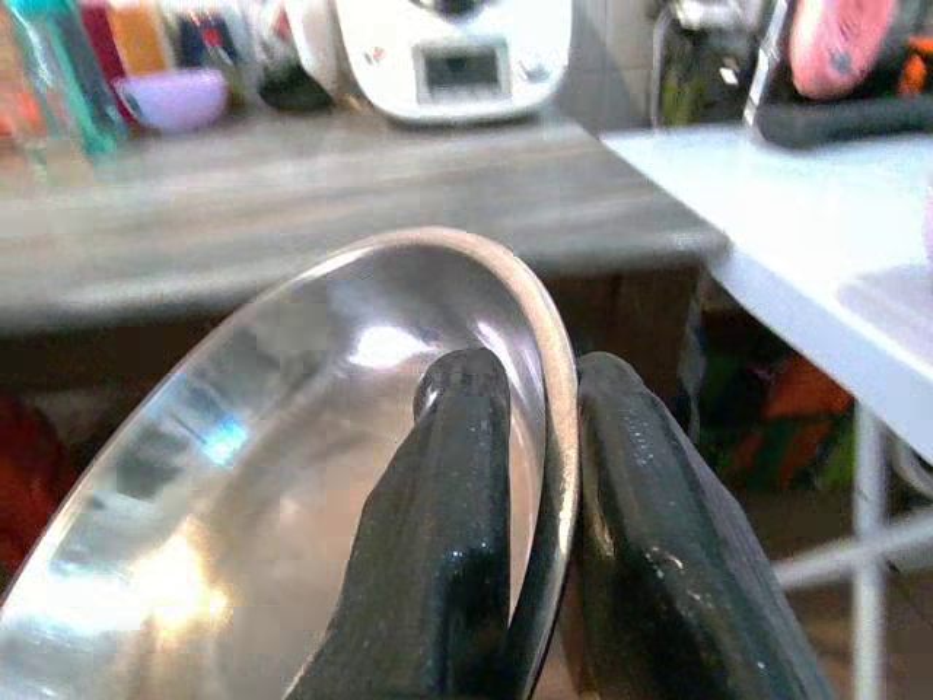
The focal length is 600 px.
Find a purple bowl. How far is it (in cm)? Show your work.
Location: (166, 91)
Opposite edges: (128, 108), (226, 93)
Size in the image = sqrt((226 - 128)**2 + (108 - 93)**2) = 99 px
Actual size ~ 13.1 cm
Depth = focal length * actual size / size in the image = 600 * 13.1 / 99 = 79.4 cm
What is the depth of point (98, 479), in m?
0.18
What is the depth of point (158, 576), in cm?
17.7
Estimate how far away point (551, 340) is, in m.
0.10
